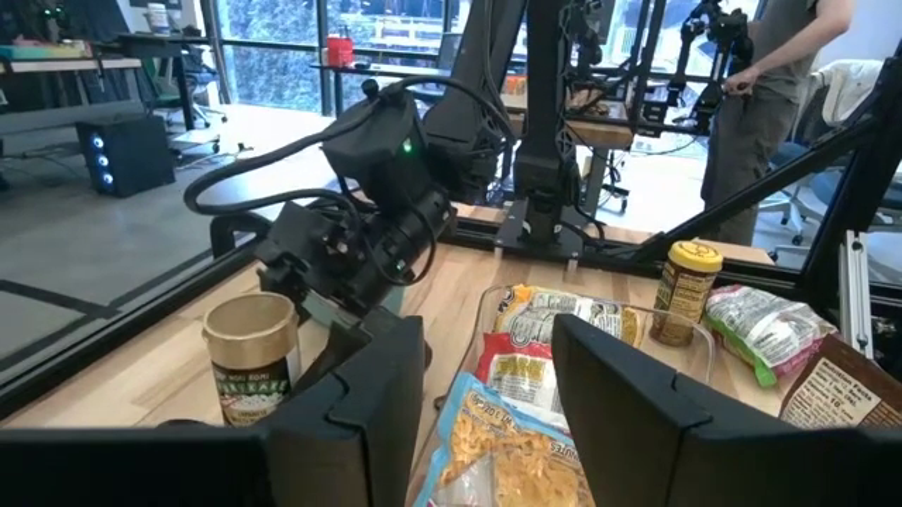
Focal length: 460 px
Distance and direction, both horizontal and vertical, from the gripper's aim to the cup at (254, 359)? Left 0.126 meters and down 0.090 meters.
How far forward of the tool tip is the cup at (254, 359), along the tool axis? 0.130 meters.
